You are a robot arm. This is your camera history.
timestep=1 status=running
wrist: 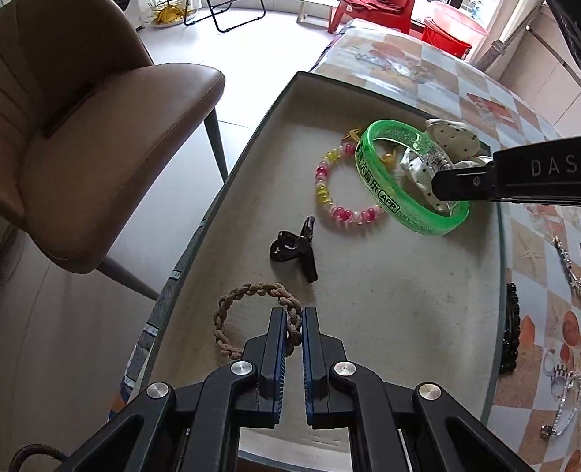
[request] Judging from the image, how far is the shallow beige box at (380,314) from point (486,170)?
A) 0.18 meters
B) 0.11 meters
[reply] B) 0.11 meters
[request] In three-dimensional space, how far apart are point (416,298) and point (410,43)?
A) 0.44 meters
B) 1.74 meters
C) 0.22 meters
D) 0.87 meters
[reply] A) 0.44 meters
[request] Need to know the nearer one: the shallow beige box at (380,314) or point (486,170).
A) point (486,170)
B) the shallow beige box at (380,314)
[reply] A) point (486,170)
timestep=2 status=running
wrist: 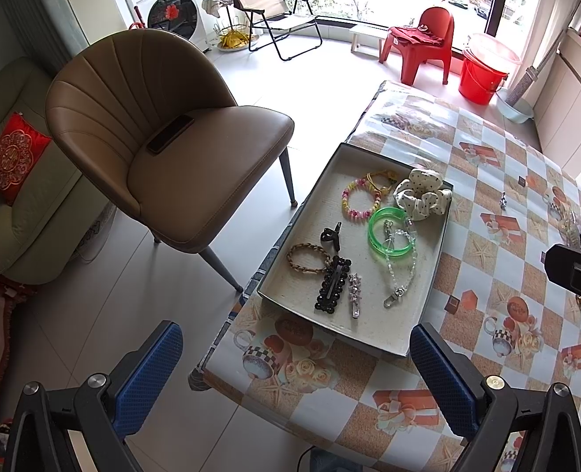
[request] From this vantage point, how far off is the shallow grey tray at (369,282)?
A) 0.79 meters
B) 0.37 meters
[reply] B) 0.37 meters
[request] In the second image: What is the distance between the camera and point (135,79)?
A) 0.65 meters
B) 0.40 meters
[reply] A) 0.65 meters
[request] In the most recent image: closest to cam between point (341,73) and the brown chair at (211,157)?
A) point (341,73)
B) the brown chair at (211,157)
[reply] B) the brown chair at (211,157)
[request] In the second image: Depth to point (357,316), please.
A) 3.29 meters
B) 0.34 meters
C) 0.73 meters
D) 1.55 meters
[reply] B) 0.34 meters
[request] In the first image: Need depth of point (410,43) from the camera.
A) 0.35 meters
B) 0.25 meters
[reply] A) 0.35 meters
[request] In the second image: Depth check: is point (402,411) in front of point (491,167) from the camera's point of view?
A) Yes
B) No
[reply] A) Yes
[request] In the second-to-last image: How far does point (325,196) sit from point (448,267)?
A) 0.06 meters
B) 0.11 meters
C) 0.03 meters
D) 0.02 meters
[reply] B) 0.11 meters
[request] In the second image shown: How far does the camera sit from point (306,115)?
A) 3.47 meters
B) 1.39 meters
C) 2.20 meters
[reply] B) 1.39 meters
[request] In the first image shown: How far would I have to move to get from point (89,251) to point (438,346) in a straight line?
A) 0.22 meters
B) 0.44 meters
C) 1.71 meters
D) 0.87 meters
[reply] B) 0.44 meters
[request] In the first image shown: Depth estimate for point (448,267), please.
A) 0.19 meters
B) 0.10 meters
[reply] A) 0.19 meters
